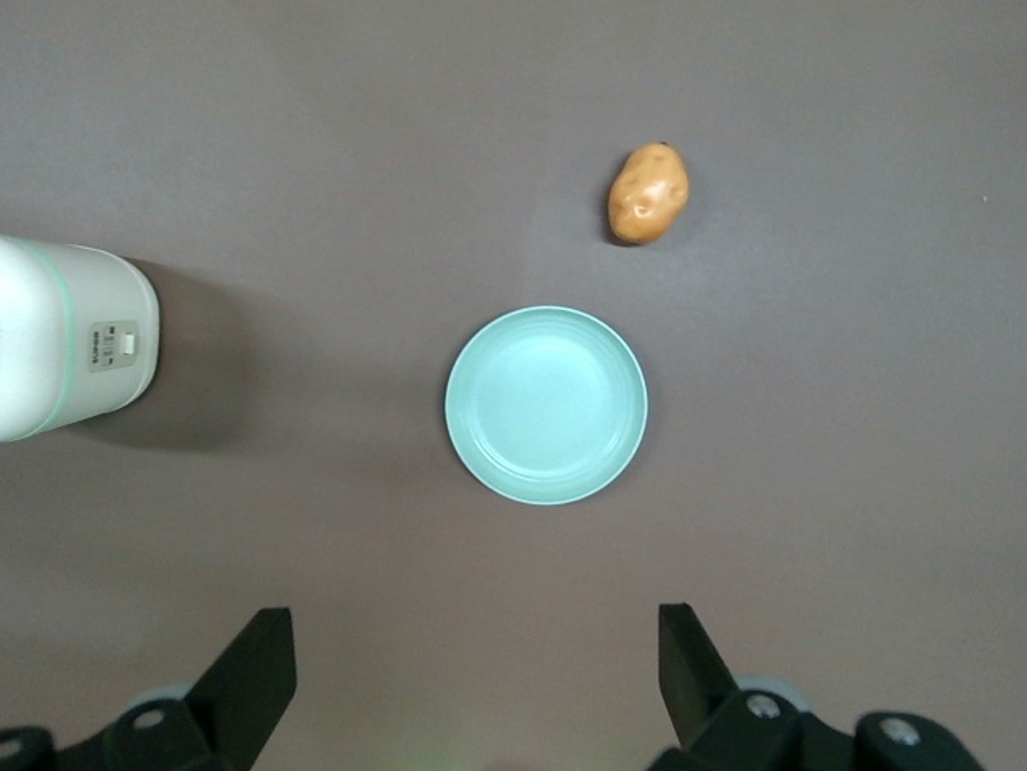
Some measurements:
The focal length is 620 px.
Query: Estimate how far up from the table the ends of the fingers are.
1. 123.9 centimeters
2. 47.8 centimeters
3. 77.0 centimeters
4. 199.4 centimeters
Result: 2
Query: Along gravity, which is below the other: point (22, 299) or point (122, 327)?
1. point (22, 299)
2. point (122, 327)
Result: 2
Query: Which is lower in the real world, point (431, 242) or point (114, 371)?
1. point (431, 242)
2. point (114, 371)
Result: 1
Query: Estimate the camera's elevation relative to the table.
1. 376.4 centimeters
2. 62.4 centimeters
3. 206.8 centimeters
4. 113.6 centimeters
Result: 2
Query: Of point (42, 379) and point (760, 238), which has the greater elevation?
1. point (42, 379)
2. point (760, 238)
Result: 1
